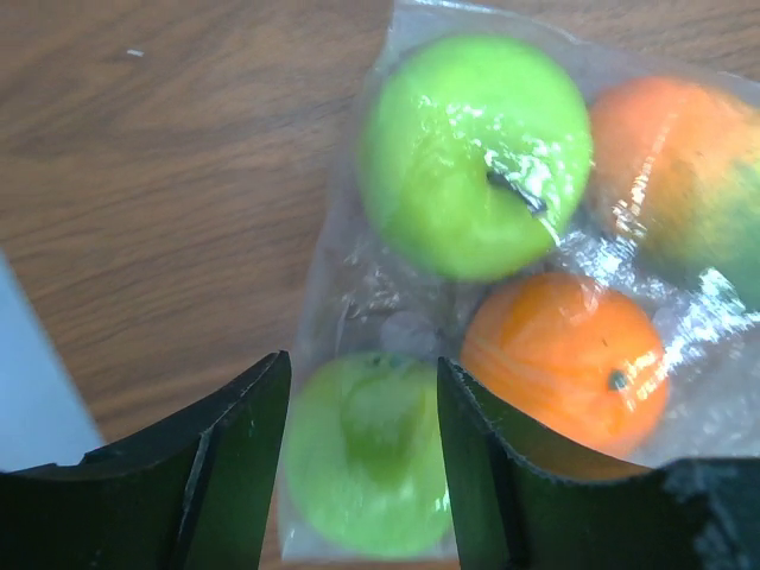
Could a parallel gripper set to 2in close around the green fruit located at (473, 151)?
no
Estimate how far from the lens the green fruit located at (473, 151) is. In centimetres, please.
12.9cm
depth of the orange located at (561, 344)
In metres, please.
0.150m
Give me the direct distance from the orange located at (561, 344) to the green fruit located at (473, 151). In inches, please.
2.7in
